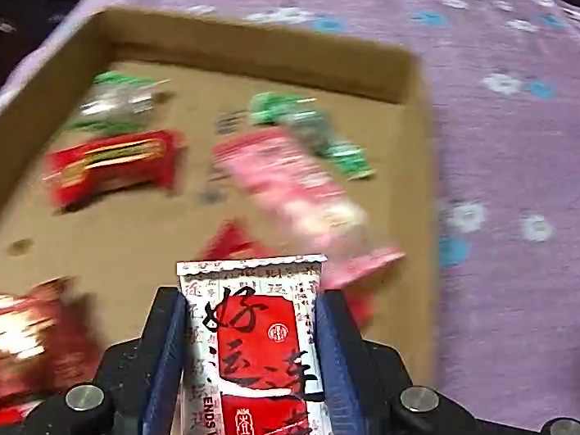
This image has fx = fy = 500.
Printing this photo line by line beginning at the top, would the red bar start printing earlier than the silver-and-red snack packet at <265, 401>?
yes

If a photographer sorted just the silver-and-red snack packet at <265, 401> and the red bar into near and far layers, would the silver-and-red snack packet at <265, 401> go in the foreground or the background?
the foreground

Is the red bar's pixel x-coordinate less than half the image width?
yes

Would an on-camera flash light the silver-and-red snack packet at <265, 401> less strongly than the pink packet at <297, 196>?
no

Measuring x from the photo's centre, increasing to the left, is the red bar's horizontal error positive or negative?
positive

